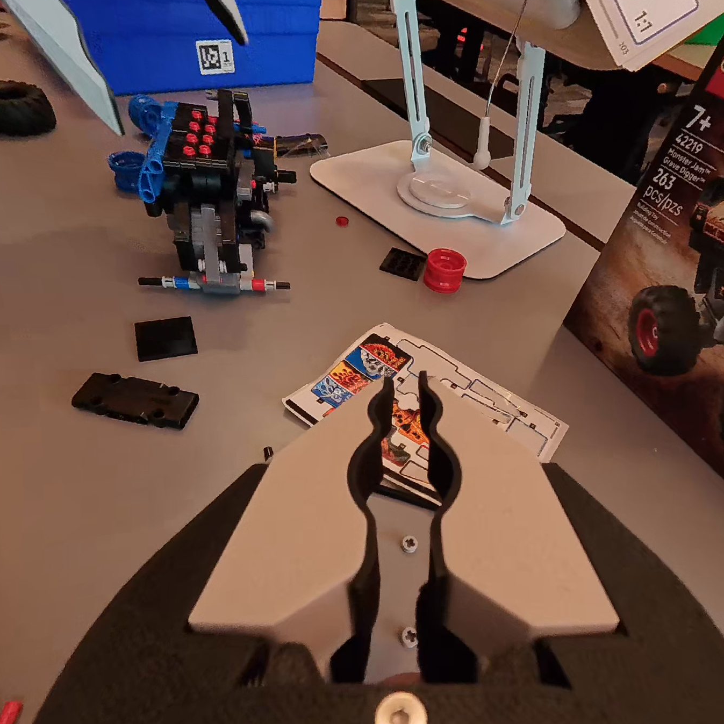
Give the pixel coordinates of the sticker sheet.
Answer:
[449, 381]

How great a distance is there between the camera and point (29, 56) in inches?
22.89

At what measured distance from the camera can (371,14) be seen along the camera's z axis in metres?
3.11

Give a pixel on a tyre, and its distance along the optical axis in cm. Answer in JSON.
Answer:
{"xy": [12, 106], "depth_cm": 43.4}

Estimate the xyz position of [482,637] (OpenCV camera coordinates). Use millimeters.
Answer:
(20, 45, 63)

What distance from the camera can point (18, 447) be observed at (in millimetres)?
227

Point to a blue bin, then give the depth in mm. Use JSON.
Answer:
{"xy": [180, 18], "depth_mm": 520}

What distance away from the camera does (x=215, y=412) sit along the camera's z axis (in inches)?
9.88

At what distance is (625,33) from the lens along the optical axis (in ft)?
0.68

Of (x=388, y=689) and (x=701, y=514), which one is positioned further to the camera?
(x=701, y=514)

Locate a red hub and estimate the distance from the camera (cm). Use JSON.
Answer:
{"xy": [444, 269], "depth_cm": 33.4}

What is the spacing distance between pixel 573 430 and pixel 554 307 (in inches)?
5.01

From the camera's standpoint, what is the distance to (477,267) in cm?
37.1

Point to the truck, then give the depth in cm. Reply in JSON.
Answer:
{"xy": [208, 186], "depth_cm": 27.0}

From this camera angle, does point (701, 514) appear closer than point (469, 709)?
No

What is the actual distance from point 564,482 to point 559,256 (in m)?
0.37

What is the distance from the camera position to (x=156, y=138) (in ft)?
0.90

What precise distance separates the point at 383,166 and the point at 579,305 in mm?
269

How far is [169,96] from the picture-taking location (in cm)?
55.4

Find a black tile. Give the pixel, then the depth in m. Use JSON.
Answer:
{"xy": [165, 337], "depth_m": 0.286}

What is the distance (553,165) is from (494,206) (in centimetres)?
17.4

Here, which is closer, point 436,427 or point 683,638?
point 683,638

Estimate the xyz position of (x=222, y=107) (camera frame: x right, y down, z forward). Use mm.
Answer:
(-82, -152, 301)
